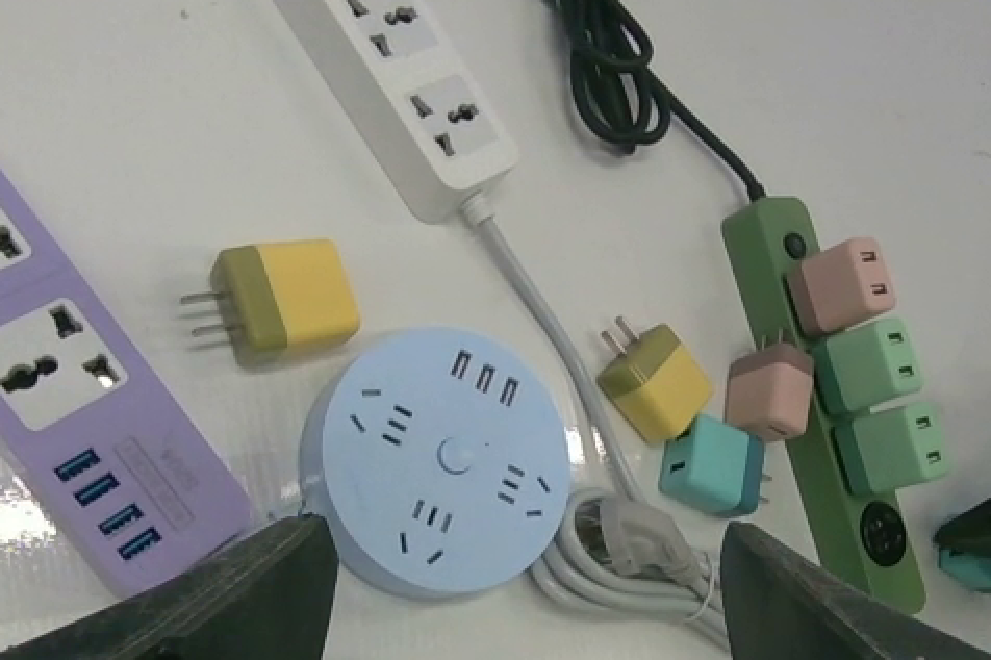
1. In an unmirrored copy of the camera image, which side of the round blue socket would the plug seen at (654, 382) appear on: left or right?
right
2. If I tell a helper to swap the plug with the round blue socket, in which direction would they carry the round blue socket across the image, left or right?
right
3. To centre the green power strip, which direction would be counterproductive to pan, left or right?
left
